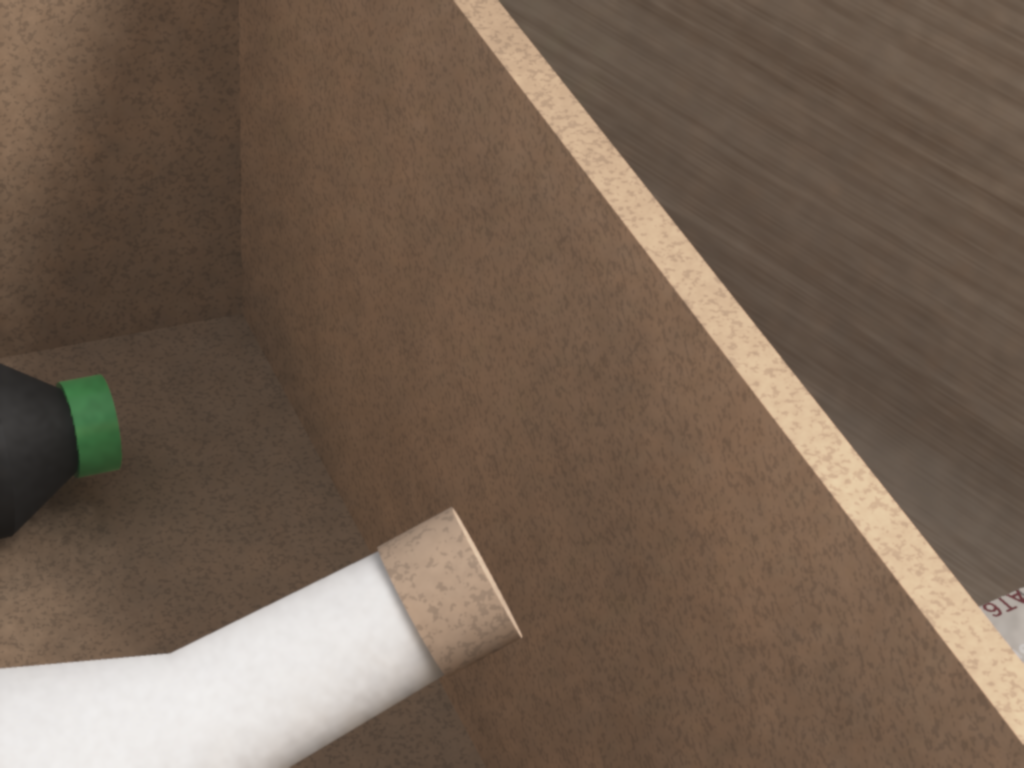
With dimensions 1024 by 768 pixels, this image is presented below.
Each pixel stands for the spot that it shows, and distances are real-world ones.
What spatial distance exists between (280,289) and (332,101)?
0.110 metres

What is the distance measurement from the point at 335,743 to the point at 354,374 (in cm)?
11.4

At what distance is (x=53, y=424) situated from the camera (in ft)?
2.541

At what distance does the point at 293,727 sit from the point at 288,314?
0.342m

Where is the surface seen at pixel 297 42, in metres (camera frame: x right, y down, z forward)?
(-0.064, -0.101, 0.769)

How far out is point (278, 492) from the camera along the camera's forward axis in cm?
82.0

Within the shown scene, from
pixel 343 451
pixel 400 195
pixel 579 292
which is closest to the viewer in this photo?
pixel 579 292

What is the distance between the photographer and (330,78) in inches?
29.30

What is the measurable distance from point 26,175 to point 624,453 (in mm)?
316

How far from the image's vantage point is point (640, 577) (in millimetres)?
590

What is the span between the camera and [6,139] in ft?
2.688

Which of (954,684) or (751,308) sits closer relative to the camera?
(954,684)

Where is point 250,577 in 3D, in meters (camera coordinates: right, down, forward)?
(-0.079, 0.059, 0.787)

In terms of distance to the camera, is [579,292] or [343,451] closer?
[579,292]

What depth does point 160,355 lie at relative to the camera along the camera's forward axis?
0.874m

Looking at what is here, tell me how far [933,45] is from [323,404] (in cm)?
21.9

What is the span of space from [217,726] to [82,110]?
1.185 ft

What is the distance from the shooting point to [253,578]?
2.580ft

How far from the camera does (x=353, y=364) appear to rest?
2.551ft

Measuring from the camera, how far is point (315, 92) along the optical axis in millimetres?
761

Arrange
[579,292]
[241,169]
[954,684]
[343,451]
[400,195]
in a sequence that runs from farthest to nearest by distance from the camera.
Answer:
1. [241,169]
2. [343,451]
3. [400,195]
4. [579,292]
5. [954,684]

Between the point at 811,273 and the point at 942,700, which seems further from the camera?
the point at 811,273

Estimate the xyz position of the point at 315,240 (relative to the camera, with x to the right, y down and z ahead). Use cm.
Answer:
(-6.0, -4.4, 79.1)
